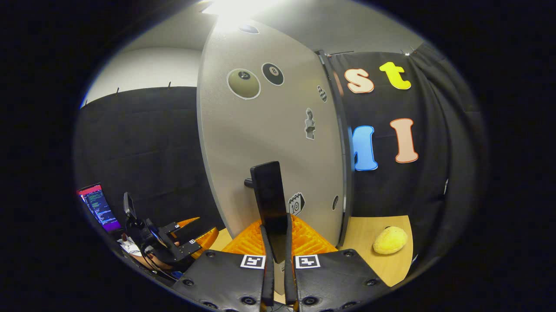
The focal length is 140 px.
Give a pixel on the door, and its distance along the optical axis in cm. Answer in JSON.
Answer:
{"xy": [269, 121], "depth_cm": 15.4}

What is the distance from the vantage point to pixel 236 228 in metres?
0.113

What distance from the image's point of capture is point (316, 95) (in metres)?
0.246

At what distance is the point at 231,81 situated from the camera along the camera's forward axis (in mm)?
117

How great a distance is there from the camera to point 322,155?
24.8cm

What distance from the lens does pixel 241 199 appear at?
12.3 centimetres

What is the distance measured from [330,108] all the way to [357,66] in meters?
0.809

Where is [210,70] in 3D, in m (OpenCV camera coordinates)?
(-0.069, -0.101, 0.099)

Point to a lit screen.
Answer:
[97, 208]

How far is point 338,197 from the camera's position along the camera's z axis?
315mm

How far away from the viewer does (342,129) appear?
0.319 m

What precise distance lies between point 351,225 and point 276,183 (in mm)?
789

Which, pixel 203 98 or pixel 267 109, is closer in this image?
pixel 203 98

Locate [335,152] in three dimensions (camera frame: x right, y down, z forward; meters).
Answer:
(0.127, -0.017, 0.295)

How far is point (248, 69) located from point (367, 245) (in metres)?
0.785

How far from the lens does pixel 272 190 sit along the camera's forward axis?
11.6cm

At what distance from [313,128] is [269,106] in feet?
0.334

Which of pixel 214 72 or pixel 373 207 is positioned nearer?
pixel 214 72

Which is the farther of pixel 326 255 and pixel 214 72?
pixel 214 72
